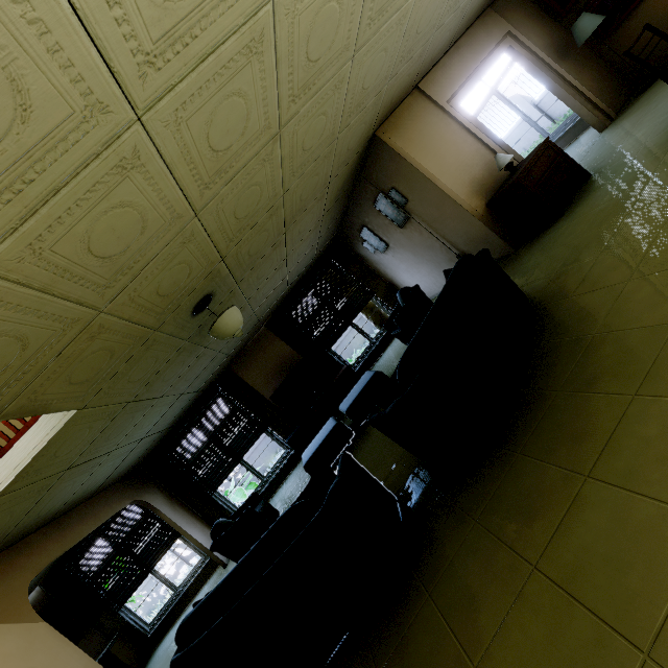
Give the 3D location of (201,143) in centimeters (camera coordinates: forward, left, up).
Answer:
(211, 84, 121)

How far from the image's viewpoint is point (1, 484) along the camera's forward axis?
302 centimetres

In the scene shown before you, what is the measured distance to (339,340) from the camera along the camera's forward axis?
14969 millimetres

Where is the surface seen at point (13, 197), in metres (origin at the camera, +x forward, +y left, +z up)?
(1.40, 1.34, 0.57)

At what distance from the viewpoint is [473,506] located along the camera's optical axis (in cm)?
215

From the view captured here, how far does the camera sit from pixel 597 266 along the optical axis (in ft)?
9.40

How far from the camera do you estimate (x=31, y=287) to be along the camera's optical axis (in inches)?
71.6

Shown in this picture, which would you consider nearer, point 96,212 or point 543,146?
point 96,212

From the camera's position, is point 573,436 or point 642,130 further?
point 642,130

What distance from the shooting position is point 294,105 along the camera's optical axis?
2.71 meters

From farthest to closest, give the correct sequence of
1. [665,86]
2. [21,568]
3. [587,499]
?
1. [665,86]
2. [21,568]
3. [587,499]

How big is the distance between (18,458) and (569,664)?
4167 mm

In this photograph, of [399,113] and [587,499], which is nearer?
[587,499]

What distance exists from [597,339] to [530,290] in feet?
5.14

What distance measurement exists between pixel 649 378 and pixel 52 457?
16.2 feet

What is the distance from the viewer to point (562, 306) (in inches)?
114

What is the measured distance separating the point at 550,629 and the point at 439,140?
223 inches

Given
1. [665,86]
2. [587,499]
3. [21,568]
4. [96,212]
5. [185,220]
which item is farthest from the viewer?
[665,86]

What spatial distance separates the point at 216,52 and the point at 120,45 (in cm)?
56

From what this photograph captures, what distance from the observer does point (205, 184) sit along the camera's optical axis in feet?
7.97

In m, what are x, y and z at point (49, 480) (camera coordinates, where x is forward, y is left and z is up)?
(3.77, 3.21, -1.65)

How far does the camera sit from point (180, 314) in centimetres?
364

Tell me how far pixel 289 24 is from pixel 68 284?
6.78ft
